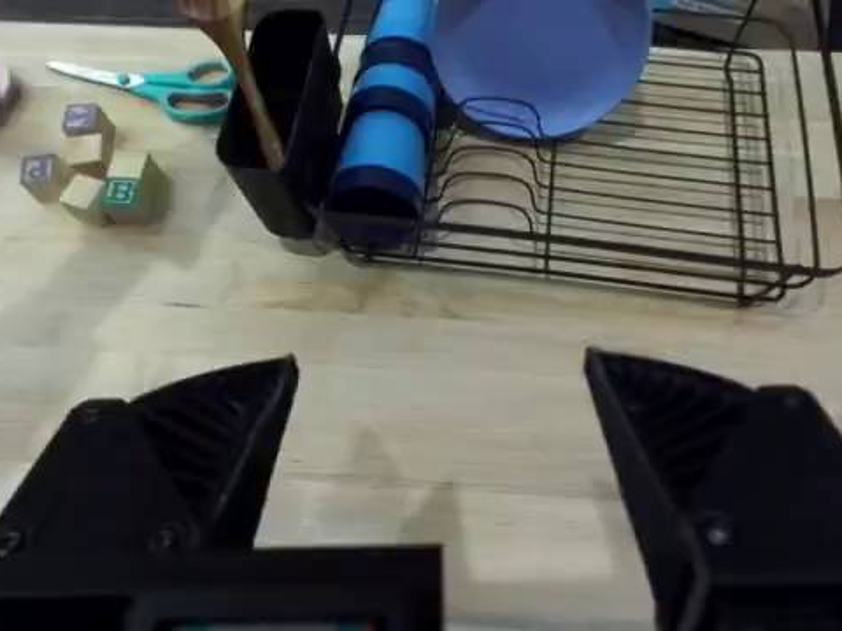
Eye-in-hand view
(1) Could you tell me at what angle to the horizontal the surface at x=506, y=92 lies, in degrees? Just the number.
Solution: 58
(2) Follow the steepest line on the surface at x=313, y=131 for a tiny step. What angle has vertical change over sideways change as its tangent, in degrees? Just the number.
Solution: 85
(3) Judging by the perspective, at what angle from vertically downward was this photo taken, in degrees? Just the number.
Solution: 24
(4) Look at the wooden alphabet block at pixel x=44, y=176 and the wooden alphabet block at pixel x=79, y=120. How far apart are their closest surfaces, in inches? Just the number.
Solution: 1.1
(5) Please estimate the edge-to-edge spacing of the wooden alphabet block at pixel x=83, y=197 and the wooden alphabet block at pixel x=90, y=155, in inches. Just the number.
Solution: 0.4
